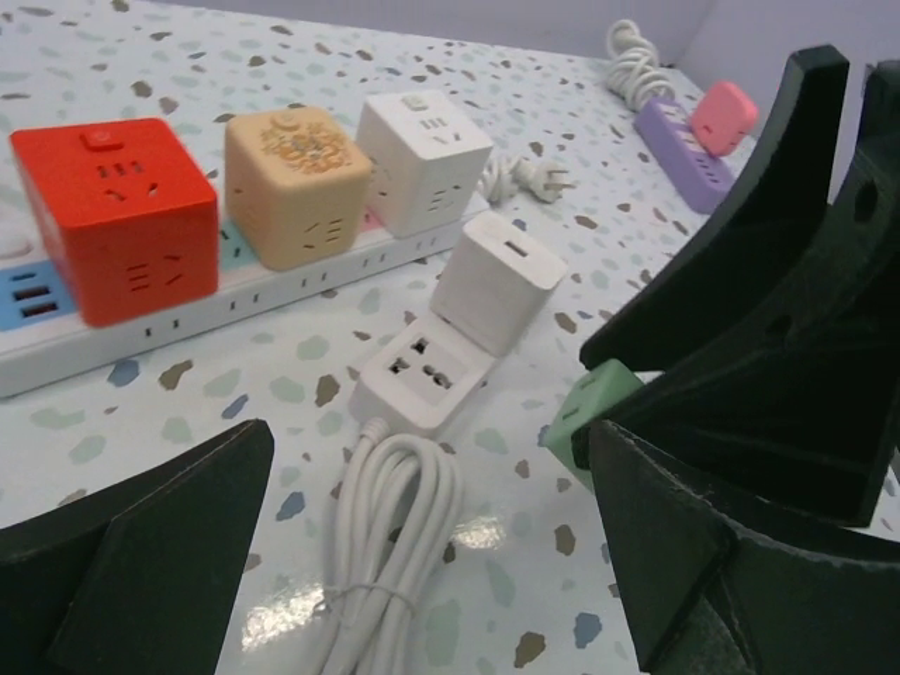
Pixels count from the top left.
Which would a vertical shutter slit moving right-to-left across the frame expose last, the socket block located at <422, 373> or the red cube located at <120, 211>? the red cube
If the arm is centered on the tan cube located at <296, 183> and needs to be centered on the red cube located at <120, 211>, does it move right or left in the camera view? left
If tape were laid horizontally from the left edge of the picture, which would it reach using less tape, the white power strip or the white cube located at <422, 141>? the white power strip
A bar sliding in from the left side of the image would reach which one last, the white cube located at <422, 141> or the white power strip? the white cube
